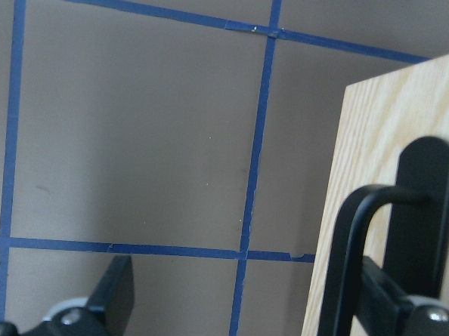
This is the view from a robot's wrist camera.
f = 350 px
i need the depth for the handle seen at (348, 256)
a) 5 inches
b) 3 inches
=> a
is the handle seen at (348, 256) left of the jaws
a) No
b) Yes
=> a
